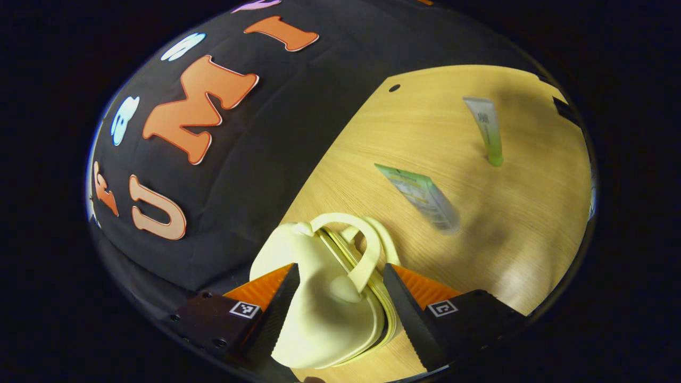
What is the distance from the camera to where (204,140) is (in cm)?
40.8

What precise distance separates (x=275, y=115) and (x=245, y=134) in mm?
126

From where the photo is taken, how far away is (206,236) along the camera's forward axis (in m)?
0.551

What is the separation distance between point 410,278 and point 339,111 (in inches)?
26.80

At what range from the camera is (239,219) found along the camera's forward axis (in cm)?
61.0

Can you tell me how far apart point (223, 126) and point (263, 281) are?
569mm

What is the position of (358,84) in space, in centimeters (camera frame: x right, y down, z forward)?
(8.1, -54.2, 57.7)

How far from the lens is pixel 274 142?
549 mm

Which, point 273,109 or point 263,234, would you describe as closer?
point 273,109

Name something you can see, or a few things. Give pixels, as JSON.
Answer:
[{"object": "table", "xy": [532, 223]}, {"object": "suitcase", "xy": [320, 298]}, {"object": "looped handle", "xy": [362, 250]}]

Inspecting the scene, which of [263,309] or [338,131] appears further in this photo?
[338,131]

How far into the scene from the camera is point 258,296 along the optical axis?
0.081 metres

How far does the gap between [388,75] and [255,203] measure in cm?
90.8

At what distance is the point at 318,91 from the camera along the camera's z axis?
1.724ft

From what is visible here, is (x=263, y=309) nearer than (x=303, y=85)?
Yes

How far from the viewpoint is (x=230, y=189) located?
539 mm

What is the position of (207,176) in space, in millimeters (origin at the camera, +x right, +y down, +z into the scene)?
(-472, -78, 471)

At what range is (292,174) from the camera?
645 mm
